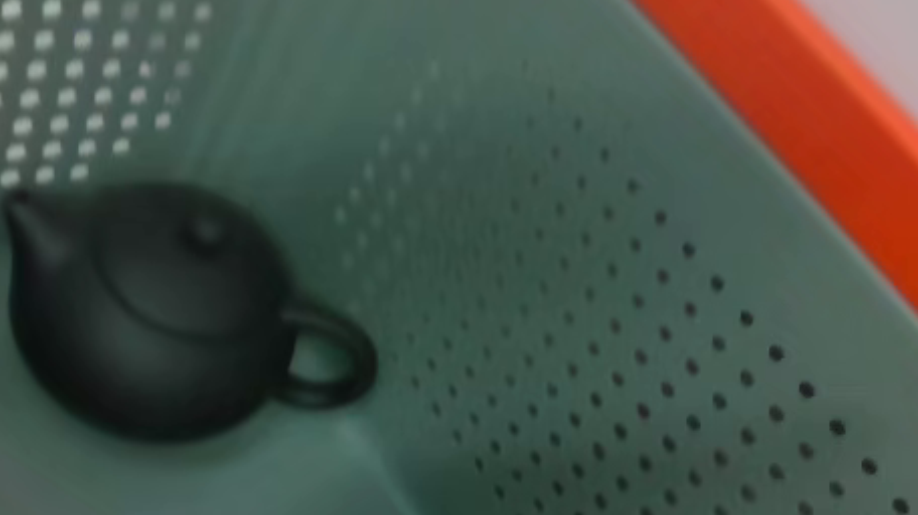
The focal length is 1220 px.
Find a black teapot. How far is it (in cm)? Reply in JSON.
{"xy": [162, 320], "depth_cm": 31.2}
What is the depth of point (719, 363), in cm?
28.3
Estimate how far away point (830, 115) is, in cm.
25.2
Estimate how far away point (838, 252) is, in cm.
25.5
